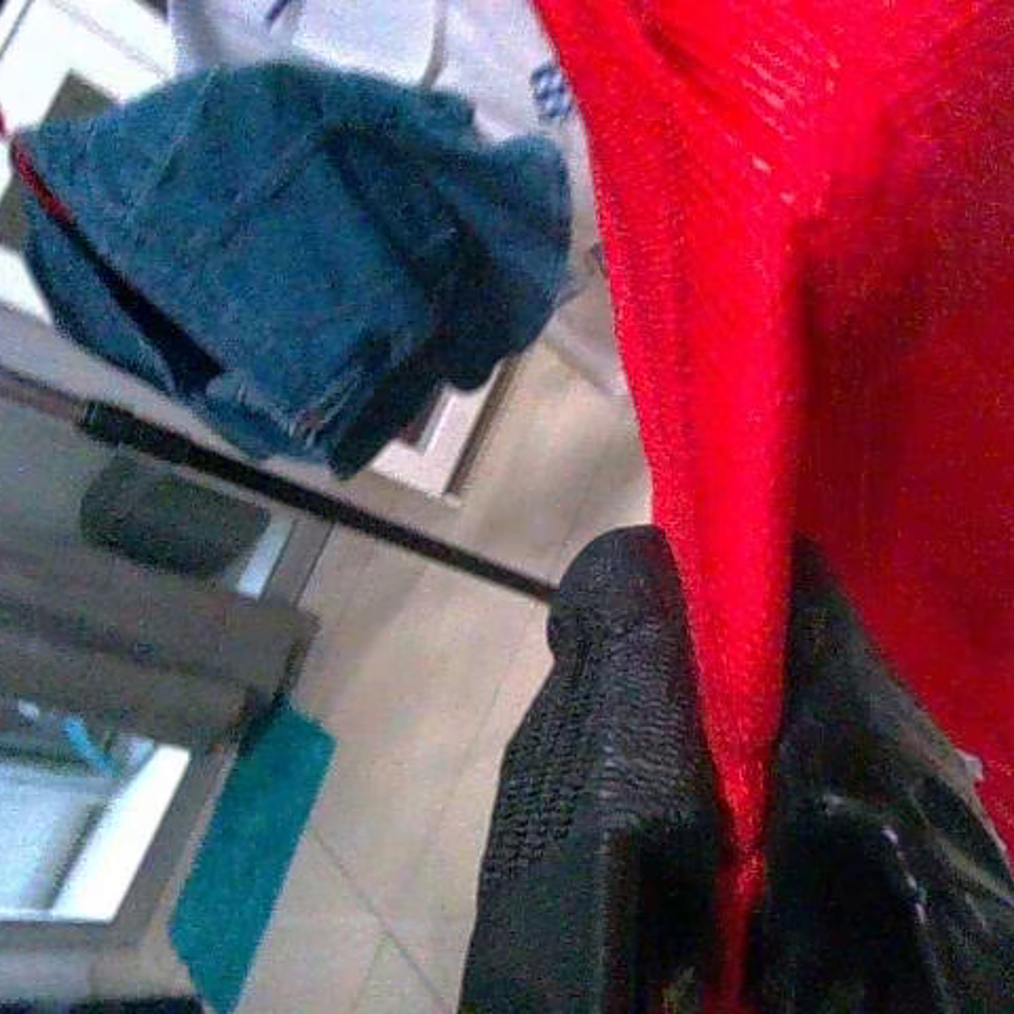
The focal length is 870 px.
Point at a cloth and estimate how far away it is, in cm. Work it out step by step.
Pixel: (301, 248)
Edge pixels: (238, 445), (323, 70)
Span in the image = √((323 - 238)² + (445 - 70)²) = 385 px
Actual span ≈ 28.4 cm
Distance from the camera = focal length × actual span / span in the image = 870 × 28.4 / 385 = 64.2 cm
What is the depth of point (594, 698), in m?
0.06
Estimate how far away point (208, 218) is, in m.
0.57
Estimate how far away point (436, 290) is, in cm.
66.7
